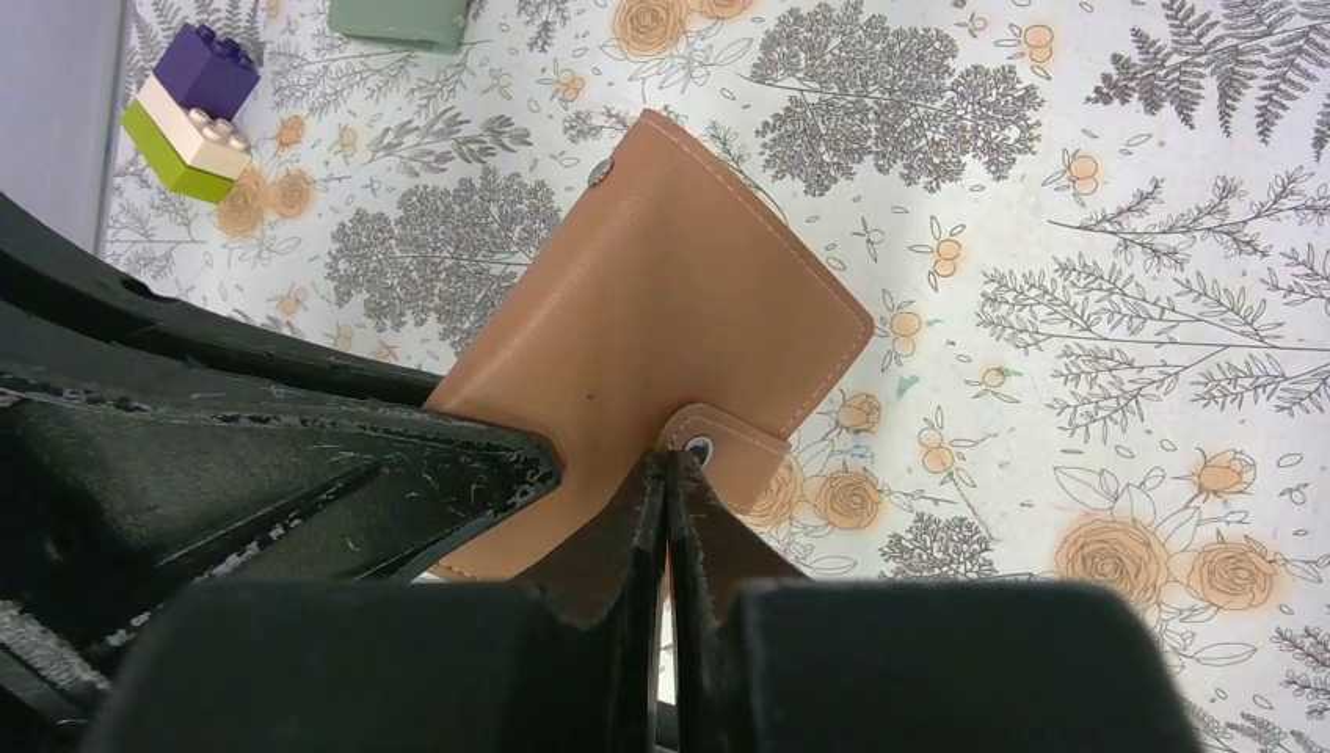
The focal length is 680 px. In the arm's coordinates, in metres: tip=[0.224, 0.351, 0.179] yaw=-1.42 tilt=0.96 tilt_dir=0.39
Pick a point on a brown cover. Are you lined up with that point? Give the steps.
Brown cover: at (676, 330)
Going straight down, the gripper lands at: (791, 439)
Error right in the picture ≈ 0.005 m (measured in the arm's xy plane; from this camera angle, the point appears left of the landing spot)
Error up in the picture ≈ 0.029 m
Picture right, in the arm's axes = (cos(yaw), sin(yaw)) = (cos(-1.42), sin(-1.42)) = (0.150, -0.989)
Picture up, in the arm's axes = (-sin(yaw), cos(yaw)) = (0.989, 0.150)
Move = error right × picture right + error up × picture up = 0.005 × (0.150, -0.989) + 0.029 × (0.989, 0.150) = (0.029, -0.001) m
New position = tip + move = (0.224, 0.351) + (0.029, -0.001) = (0.253, 0.350) m
Distance to move = √(0.029² + (-0.001)²) = 0.029 m
Lined up (within 0.02 m)? 0.029 ≥ 0.02, so no
